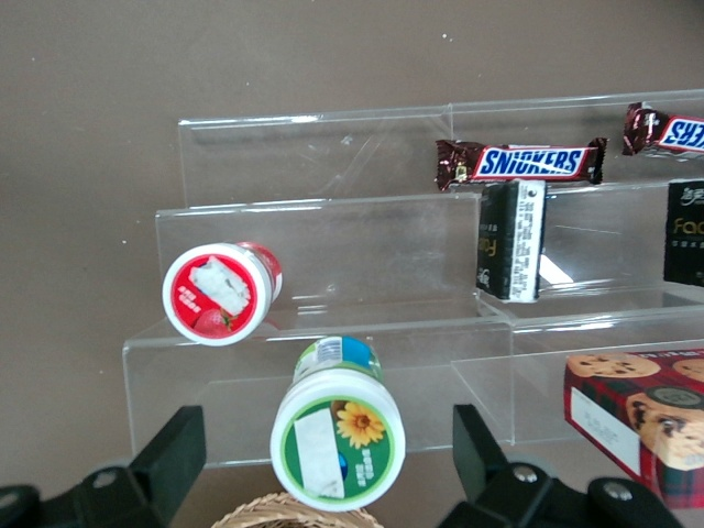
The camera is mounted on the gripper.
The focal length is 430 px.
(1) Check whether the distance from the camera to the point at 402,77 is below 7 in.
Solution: no
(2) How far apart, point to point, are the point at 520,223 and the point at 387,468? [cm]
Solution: 16.3 cm
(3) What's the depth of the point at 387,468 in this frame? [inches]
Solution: 6.6 in
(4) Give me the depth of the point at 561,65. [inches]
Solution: 15.4 in
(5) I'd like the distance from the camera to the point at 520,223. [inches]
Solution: 10.1 in
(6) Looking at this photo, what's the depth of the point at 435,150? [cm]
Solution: 39.1 cm
